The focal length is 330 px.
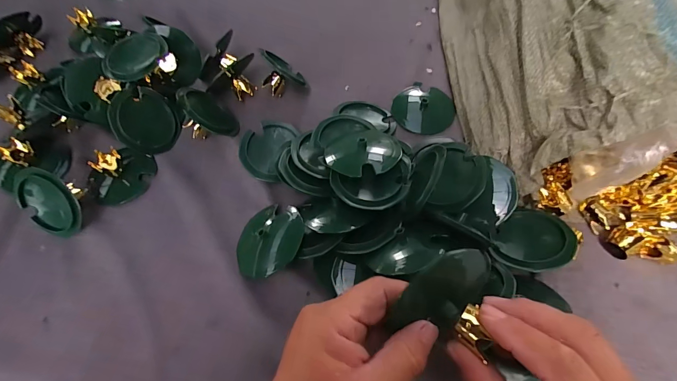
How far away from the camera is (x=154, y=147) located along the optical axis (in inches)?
15.75

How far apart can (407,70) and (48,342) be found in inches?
19.73

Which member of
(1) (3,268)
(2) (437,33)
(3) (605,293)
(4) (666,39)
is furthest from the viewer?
(2) (437,33)

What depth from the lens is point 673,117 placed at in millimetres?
234

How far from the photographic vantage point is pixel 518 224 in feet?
1.050

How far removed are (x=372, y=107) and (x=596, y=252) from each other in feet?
0.917

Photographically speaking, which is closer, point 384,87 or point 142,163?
point 142,163

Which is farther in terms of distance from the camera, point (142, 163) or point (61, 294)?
point (142, 163)

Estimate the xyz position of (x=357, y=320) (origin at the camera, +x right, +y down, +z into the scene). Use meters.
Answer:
(0.010, 0.070, 0.180)

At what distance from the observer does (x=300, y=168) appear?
1.122 feet

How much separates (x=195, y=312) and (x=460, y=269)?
23.9 centimetres

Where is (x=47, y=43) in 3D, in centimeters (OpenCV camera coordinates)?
(-44.2, -22.4, 50.4)

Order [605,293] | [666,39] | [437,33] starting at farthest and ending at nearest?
[437,33] → [605,293] → [666,39]

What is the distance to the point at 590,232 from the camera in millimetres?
333

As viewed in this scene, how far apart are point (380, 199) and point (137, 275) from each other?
0.254 meters

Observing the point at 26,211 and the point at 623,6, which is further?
the point at 26,211

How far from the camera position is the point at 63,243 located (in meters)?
0.355

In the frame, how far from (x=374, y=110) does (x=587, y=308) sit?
0.957ft

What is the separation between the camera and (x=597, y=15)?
0.309m

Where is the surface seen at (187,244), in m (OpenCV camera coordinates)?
(-0.151, 0.054, 0.333)

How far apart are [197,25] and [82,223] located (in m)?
0.334

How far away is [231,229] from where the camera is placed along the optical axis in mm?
347

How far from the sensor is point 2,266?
13.90 inches
